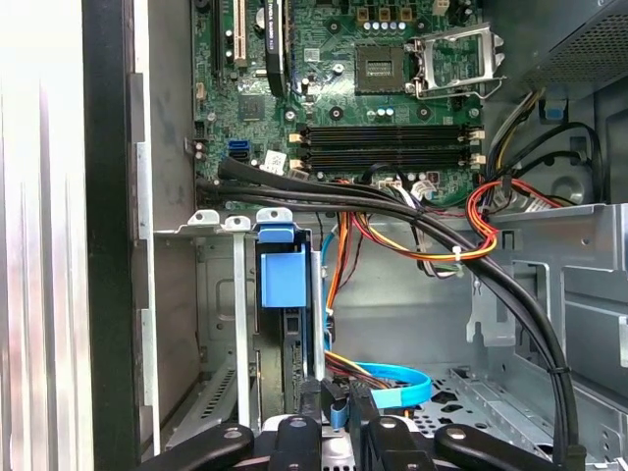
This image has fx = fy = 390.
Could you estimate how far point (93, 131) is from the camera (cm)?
About 17.0 cm from the camera.

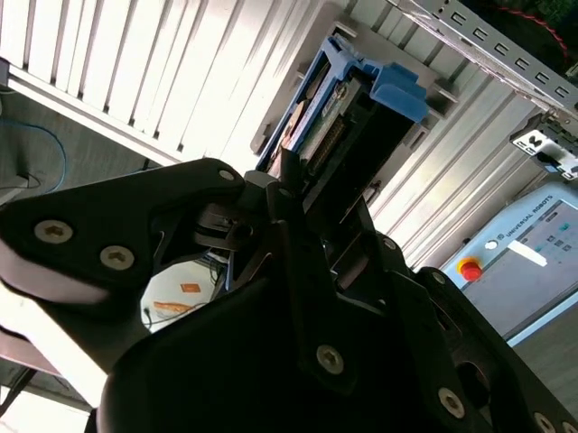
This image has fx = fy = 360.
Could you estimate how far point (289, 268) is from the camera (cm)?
About 8.5 cm from the camera.

